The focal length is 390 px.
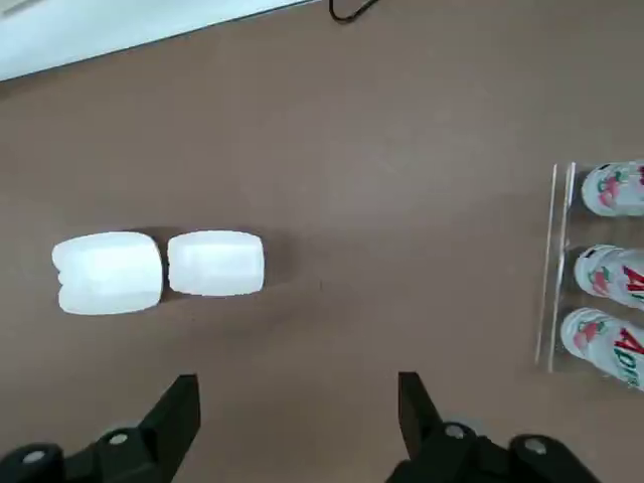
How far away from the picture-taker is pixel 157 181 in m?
0.555

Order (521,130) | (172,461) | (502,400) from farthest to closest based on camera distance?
(502,400), (521,130), (172,461)

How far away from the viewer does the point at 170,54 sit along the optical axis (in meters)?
0.537

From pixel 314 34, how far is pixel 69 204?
42.5cm

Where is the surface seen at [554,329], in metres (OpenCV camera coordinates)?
(0.326, 0.122, 0.544)

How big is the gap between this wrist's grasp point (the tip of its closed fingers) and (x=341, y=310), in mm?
406

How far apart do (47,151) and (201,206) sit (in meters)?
0.237

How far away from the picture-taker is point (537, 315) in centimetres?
54.4

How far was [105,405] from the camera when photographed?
59.0 centimetres

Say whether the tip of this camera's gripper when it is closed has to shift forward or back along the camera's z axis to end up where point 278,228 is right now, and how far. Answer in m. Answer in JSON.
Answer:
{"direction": "forward", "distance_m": 0.398}

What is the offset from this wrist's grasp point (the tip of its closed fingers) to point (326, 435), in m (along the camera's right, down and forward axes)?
(0.013, 0.230, 0.420)

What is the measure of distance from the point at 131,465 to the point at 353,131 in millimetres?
501

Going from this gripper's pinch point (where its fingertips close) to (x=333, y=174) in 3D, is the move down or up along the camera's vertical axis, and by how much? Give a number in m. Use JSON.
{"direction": "up", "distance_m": 0.150}

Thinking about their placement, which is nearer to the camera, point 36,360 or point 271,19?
point 271,19

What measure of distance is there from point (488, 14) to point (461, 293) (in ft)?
1.234

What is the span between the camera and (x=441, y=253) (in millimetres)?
543

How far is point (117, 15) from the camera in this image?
0.535 metres

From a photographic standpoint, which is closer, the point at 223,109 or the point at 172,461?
the point at 172,461

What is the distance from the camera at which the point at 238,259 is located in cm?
51.7

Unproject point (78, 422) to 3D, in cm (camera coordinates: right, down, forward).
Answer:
(-37.6, 27.5, 59.4)

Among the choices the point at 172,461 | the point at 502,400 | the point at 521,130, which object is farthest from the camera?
the point at 502,400

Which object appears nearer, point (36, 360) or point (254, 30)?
point (254, 30)

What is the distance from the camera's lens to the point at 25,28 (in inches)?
21.37

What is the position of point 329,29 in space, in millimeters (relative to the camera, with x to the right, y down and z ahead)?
(8, -289, 524)

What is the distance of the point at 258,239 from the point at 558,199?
0.412 meters

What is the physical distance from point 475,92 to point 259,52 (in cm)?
29.8

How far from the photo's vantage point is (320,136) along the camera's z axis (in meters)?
0.537
